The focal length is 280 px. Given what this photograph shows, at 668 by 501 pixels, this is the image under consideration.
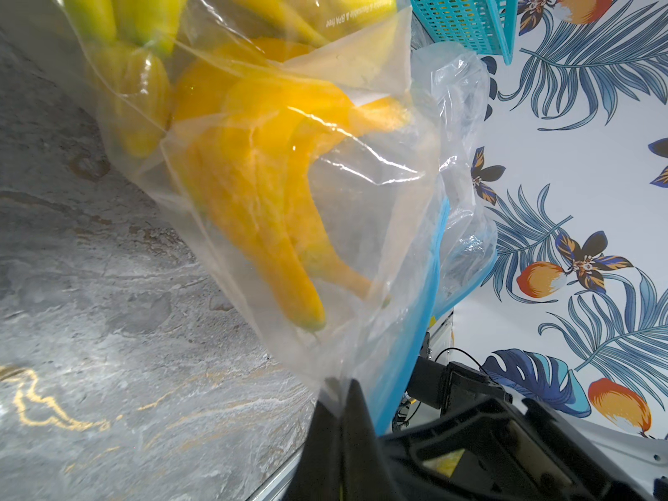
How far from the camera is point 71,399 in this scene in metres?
0.145

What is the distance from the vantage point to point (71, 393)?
0.145 meters

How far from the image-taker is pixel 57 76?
0.399ft

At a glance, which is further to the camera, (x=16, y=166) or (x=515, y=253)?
(x=515, y=253)

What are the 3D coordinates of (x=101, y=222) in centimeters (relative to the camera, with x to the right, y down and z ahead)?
(-11.5, -1.3, 14.2)

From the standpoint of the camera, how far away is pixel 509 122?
60.8 cm

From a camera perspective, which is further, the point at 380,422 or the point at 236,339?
the point at 236,339

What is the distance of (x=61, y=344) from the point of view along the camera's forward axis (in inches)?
5.46

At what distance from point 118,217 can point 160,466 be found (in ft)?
0.480

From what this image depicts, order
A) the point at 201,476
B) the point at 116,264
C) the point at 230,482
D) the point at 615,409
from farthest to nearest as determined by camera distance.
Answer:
the point at 615,409 → the point at 230,482 → the point at 201,476 → the point at 116,264

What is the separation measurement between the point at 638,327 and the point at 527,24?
0.615 metres

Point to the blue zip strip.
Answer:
(421, 303)

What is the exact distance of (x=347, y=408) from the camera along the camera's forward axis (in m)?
0.081

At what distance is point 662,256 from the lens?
1.591ft

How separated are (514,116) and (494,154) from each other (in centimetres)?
8.2

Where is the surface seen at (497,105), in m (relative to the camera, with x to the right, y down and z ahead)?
(0.377, -0.313, 0.616)

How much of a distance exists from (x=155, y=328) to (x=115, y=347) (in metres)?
0.019

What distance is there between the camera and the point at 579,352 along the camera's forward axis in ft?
1.905
